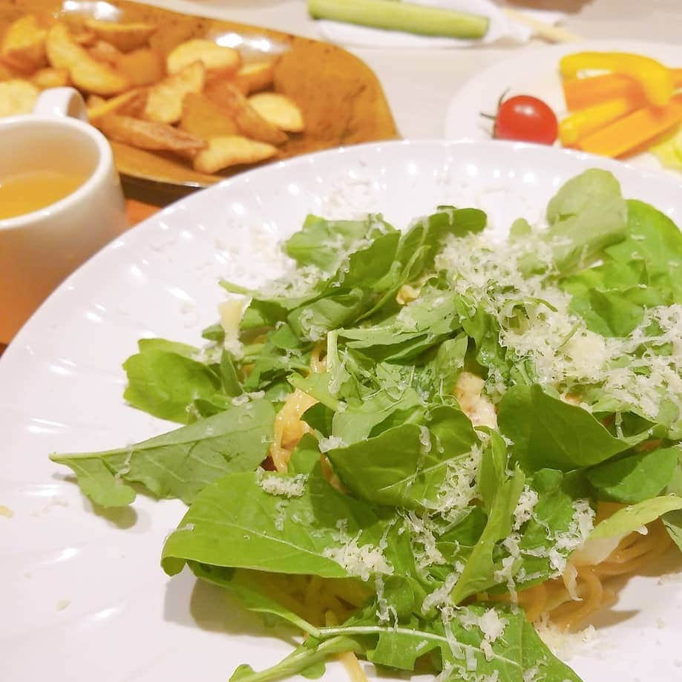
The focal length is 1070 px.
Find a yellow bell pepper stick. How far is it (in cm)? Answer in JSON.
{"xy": [628, 67], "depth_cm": 54.1}
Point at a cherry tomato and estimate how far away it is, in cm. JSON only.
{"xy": [526, 120], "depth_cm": 51.3}
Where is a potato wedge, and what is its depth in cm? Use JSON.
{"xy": [150, 136], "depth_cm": 47.6}
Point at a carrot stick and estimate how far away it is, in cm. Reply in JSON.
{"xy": [620, 87], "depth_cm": 54.1}
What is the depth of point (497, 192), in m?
0.419
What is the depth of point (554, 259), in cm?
38.9
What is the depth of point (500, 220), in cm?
41.5
